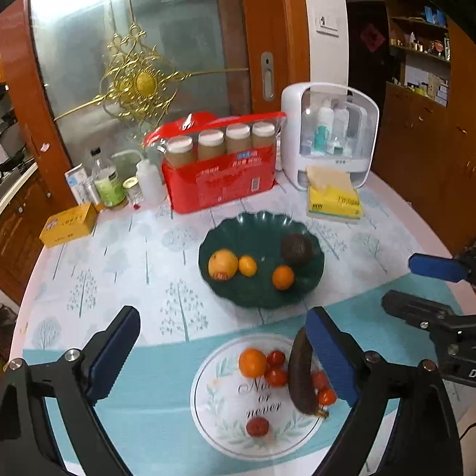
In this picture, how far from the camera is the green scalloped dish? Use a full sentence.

From the look of it, the green scalloped dish is 0.476 m from the camera.

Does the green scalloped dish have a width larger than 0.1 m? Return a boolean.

true

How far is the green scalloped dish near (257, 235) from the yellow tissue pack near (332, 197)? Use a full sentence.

The vector from the green scalloped dish near (257, 235) to the yellow tissue pack near (332, 197) has a length of 0.200 m.

